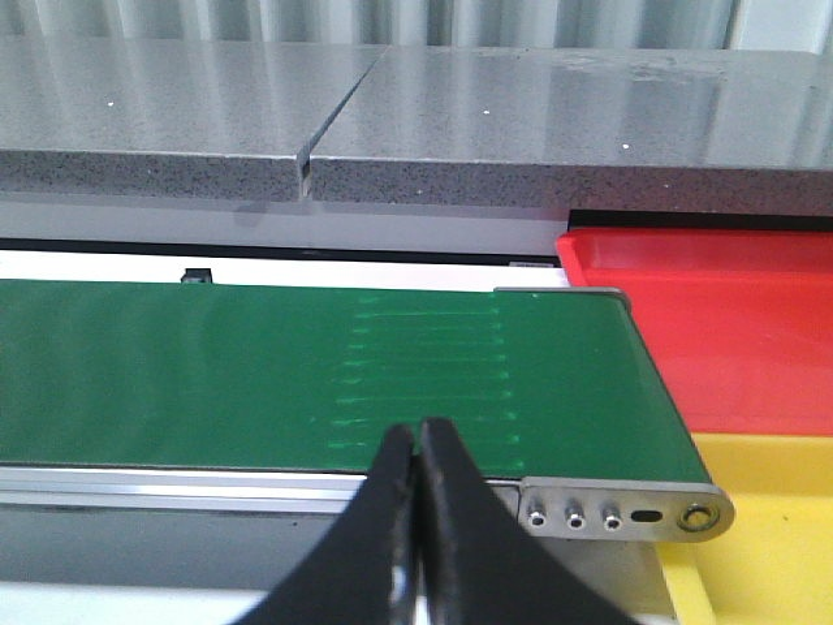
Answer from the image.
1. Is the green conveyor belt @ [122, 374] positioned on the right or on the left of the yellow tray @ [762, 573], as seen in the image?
Left.
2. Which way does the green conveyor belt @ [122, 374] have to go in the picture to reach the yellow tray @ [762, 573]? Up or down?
Down.
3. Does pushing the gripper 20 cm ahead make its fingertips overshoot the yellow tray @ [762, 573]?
Yes.
